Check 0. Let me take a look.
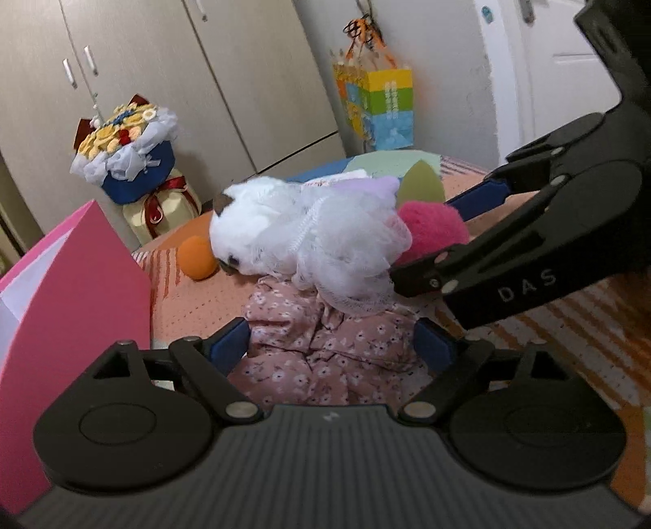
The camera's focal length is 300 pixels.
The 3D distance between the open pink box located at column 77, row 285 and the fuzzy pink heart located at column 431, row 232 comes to 0.218 m.
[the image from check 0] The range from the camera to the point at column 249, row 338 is 0.142 m.
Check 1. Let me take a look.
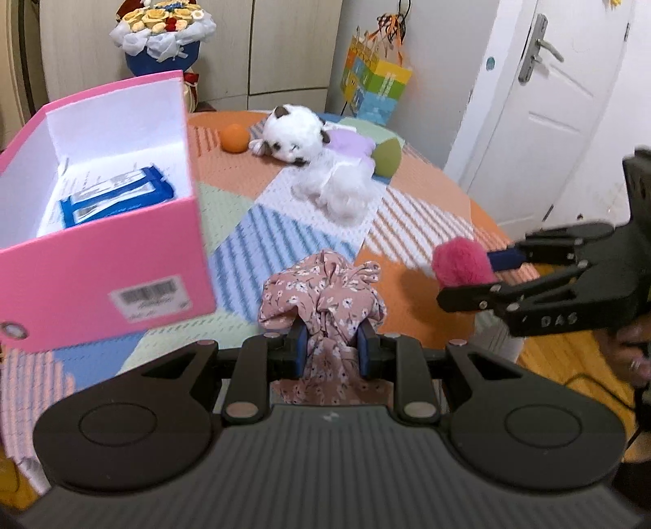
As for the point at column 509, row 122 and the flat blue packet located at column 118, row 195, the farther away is the point at column 509, row 122.
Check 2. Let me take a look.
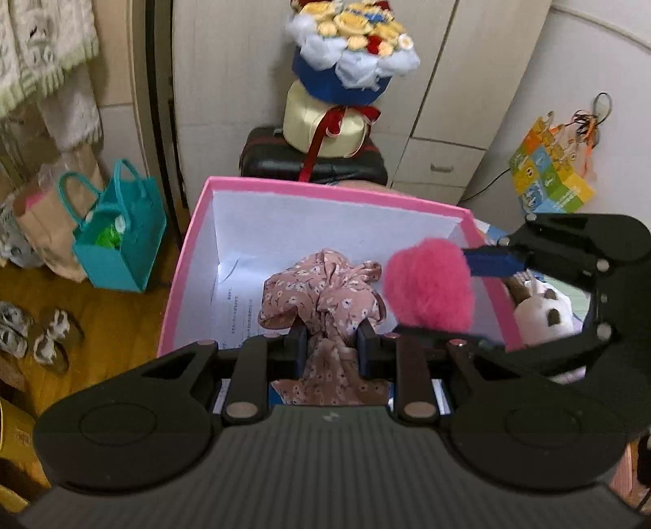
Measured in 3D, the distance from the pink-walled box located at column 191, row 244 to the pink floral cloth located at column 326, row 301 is 0.089 m.
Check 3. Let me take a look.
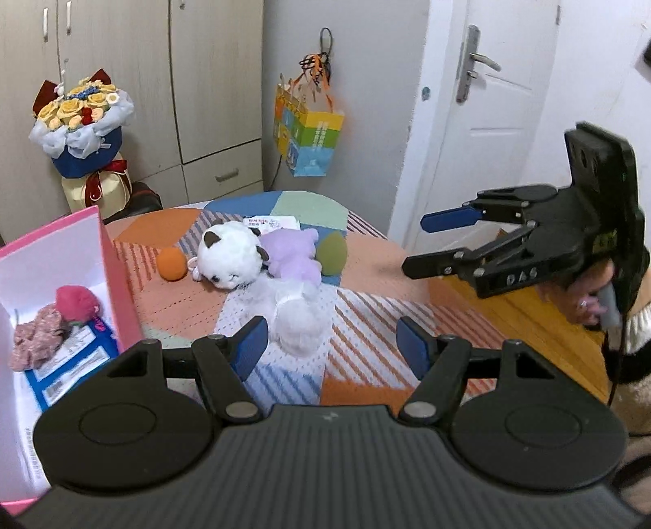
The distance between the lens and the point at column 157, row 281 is 0.341 m.
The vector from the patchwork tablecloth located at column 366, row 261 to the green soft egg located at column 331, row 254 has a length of 0.066 m.
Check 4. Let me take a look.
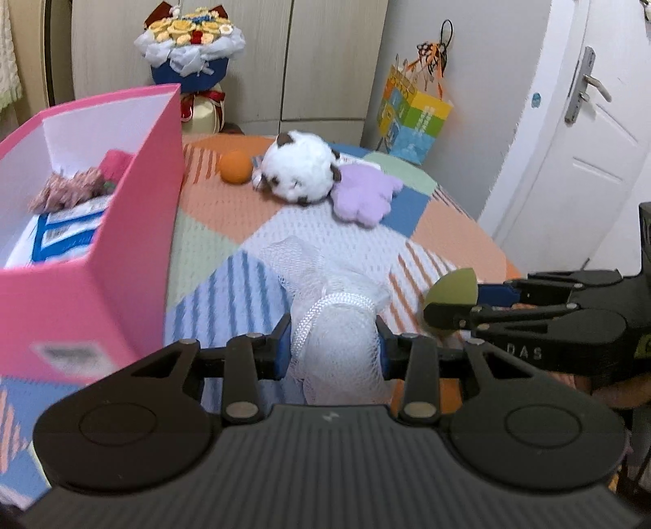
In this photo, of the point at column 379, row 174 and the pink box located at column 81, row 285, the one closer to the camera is the pink box located at column 81, row 285.
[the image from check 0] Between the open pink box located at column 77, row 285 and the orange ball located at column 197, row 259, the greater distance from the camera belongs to the orange ball.
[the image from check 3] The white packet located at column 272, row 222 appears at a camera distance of 0.423 m.
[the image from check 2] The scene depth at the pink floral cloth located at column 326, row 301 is 0.131 m.
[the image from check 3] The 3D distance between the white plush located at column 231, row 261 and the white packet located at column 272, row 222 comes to 0.130 m.
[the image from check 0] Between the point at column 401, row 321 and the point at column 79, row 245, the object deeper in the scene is the point at column 79, row 245.
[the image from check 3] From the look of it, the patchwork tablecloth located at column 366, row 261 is 0.414 m from the camera.
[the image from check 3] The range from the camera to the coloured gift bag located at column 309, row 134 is 0.738 m.
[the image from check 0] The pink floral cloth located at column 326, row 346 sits 0.146 m from the camera.
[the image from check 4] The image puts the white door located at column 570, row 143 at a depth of 0.572 m.
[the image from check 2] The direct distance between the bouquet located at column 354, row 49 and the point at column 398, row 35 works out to 0.111 m.
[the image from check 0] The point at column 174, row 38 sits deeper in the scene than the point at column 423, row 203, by 0.459 m.
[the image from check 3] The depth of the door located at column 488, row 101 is 0.762 m.
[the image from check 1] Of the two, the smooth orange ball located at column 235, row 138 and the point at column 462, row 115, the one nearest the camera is the smooth orange ball located at column 235, row 138.
